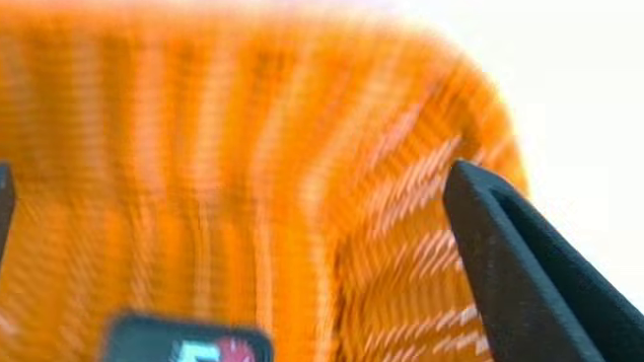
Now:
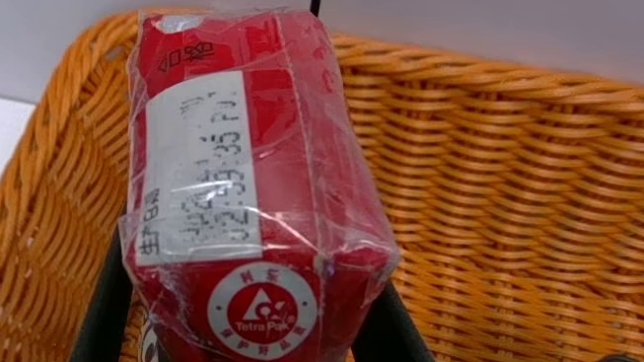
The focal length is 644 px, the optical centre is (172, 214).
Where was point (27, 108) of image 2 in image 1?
out of view
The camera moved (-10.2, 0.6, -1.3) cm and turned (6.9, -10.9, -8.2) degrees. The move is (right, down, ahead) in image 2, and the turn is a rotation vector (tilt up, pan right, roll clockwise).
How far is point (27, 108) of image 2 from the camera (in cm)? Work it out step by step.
Same point in image 1: out of view, so can't triangulate
Estimated depth: about 33.6 cm
